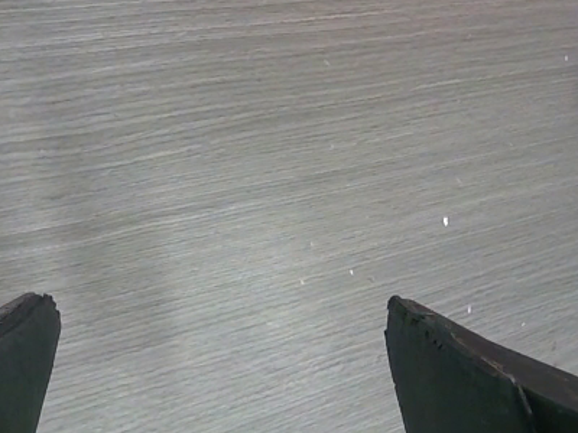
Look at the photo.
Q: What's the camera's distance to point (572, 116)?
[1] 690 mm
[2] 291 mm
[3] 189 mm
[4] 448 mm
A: [4] 448 mm
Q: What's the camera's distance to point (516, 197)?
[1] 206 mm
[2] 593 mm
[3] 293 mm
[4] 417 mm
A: [4] 417 mm
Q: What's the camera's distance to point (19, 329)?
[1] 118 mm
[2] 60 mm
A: [1] 118 mm
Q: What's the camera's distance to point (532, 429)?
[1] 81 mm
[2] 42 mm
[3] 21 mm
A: [1] 81 mm
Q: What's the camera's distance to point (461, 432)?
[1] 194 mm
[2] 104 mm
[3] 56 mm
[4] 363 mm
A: [2] 104 mm
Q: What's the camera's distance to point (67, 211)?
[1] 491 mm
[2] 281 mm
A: [2] 281 mm
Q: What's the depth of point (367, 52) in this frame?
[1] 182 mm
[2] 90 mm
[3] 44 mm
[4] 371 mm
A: [4] 371 mm
